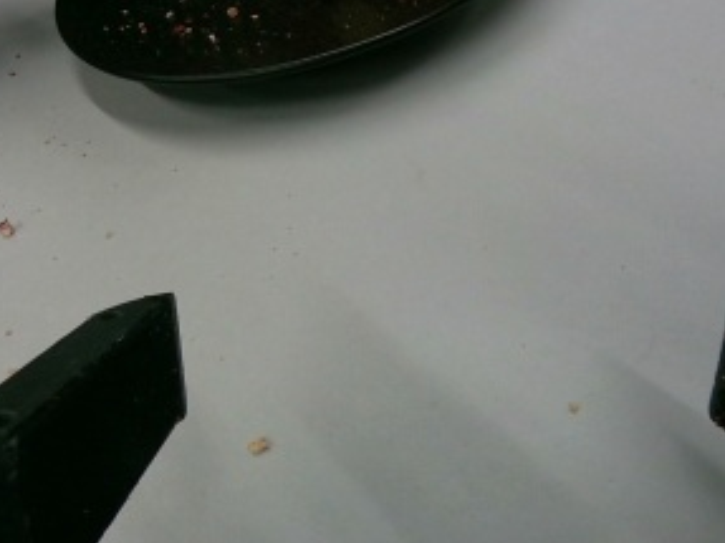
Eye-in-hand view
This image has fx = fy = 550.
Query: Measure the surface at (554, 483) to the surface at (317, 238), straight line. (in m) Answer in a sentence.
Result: They're about 0.087m apart.
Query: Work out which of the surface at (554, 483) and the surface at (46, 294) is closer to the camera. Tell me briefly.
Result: The surface at (554, 483), I think.
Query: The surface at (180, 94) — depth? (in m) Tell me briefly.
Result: Maybe 0.211m.
